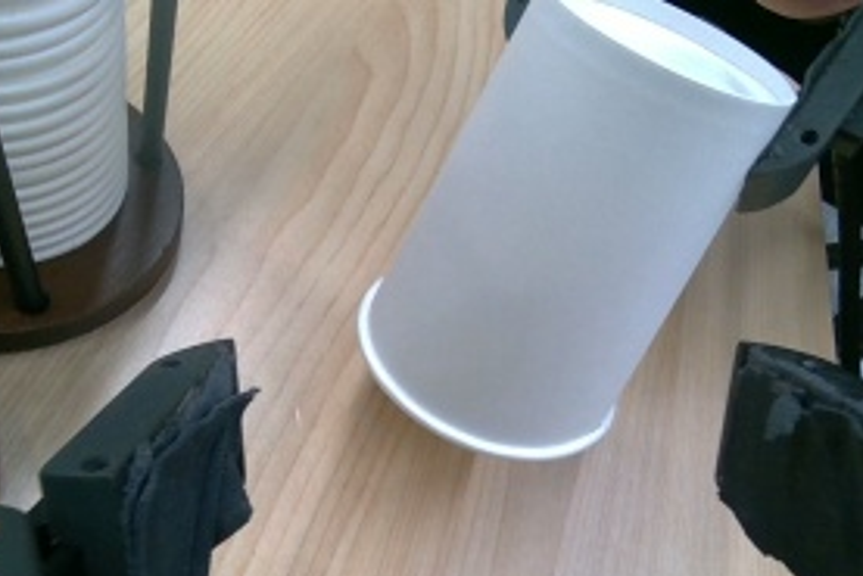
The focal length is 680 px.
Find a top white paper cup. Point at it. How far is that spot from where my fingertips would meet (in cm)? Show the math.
Where the fingertips would meet: at (472, 418), depth: about 11.4 cm
Top white paper cup: at (630, 107), depth: about 12.5 cm
Forward = object depth - fingertip depth = 12.5 - 11.4 = 1.1 cm
Right of the fingertips: about 3.0 cm
Down from the fingertips: about -5.7 cm
Distance = sqrt(forward^2 + right^2 + down^2) = sqrt(1.1^2 + 3.0^2 + (-5.7)^2) = 6.5 cm
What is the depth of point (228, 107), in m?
0.259
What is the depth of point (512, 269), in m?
0.149
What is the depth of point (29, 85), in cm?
14.5
